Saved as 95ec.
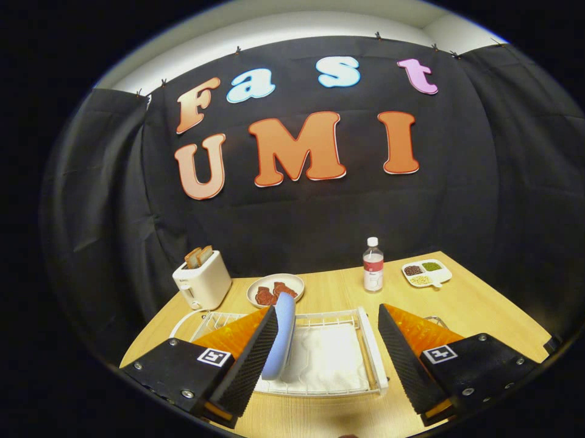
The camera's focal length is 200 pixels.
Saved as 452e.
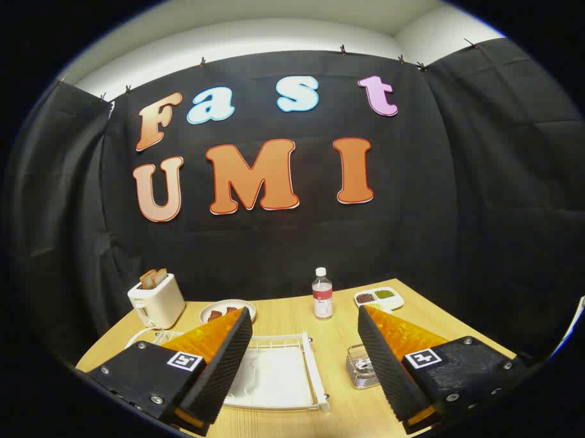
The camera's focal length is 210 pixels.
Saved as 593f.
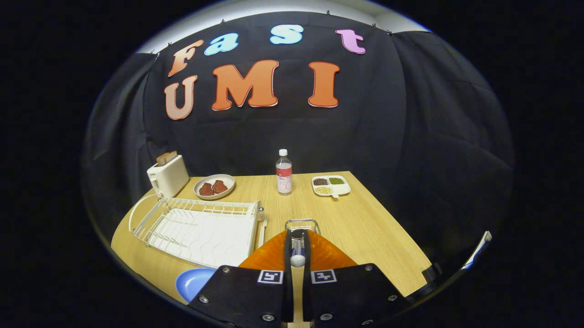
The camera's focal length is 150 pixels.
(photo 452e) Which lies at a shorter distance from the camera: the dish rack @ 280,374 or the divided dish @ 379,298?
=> the dish rack
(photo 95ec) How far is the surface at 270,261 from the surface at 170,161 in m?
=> roughly 0.712 m
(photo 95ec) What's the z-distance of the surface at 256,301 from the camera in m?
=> roughly 0.567 m
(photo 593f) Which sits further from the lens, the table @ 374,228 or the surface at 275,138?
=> the surface at 275,138
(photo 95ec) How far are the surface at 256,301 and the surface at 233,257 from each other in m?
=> roughly 0.337 m
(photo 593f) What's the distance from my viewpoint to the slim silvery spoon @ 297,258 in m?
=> roughly 0.090 m
